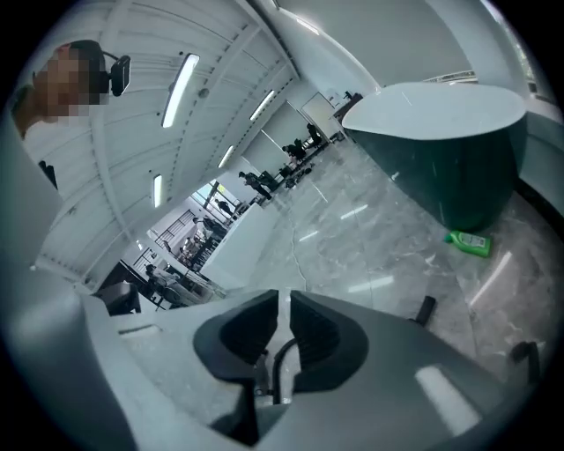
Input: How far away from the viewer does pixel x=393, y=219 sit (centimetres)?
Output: Estimated at 76.8 cm.
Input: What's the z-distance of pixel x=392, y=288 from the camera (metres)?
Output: 0.519 m, roughly.
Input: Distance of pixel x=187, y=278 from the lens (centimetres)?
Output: 356.9 cm from the camera.
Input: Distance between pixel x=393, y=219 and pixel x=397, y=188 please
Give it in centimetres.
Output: About 35.1 cm.
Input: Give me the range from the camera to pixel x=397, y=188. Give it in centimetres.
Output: 89.4 cm from the camera.
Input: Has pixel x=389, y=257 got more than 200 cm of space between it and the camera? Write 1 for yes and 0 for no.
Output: 0
